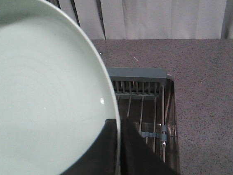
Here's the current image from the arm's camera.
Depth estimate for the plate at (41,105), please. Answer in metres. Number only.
0.156
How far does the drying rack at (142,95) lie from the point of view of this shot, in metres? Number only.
0.576
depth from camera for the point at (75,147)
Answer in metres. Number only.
0.146
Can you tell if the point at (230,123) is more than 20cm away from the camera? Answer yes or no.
Yes
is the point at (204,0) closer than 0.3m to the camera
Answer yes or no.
No
